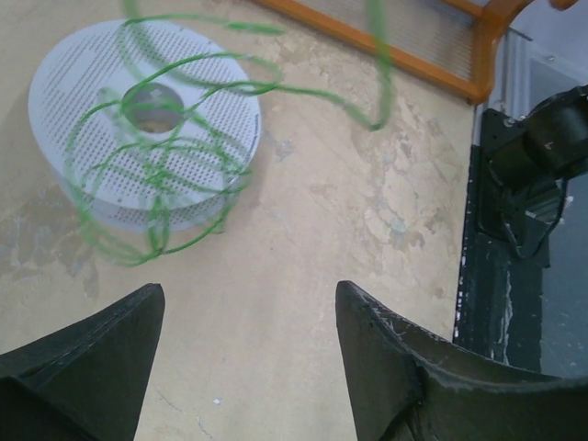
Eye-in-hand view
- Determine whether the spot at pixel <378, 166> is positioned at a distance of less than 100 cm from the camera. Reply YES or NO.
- YES
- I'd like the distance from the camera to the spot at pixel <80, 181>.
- 30.3 cm
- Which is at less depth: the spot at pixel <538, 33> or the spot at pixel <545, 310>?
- the spot at pixel <545, 310>
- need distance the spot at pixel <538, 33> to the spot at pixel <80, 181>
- 73.5 cm
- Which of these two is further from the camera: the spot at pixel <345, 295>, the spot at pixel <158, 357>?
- the spot at pixel <158, 357>
